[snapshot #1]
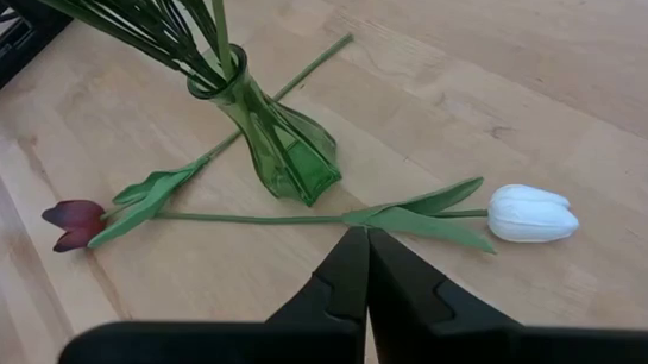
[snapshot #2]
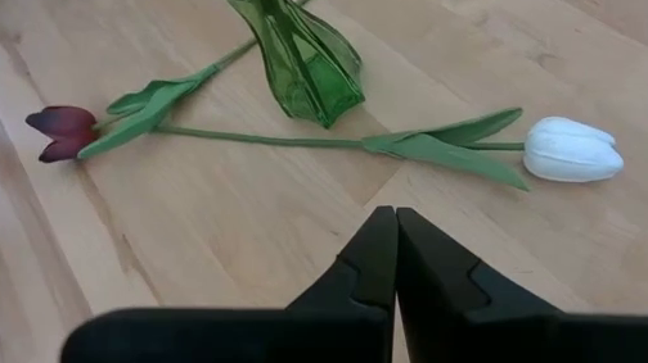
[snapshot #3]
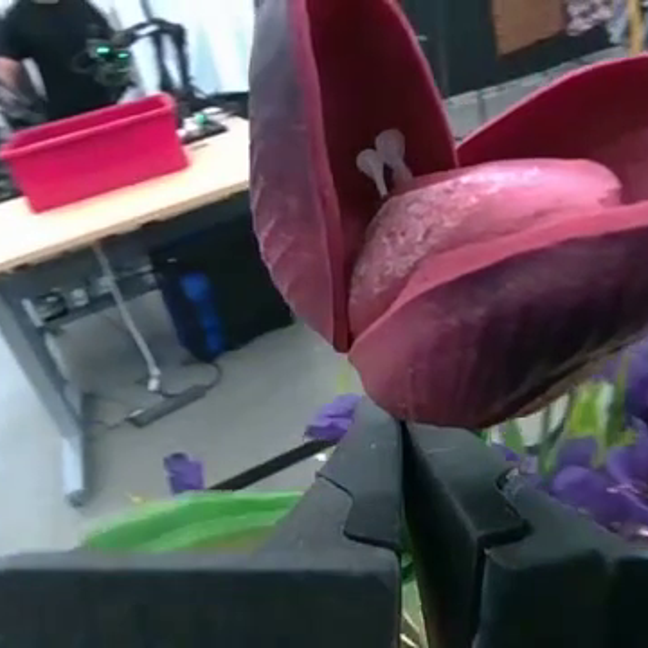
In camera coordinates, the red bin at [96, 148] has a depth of 175.6 centimetres.
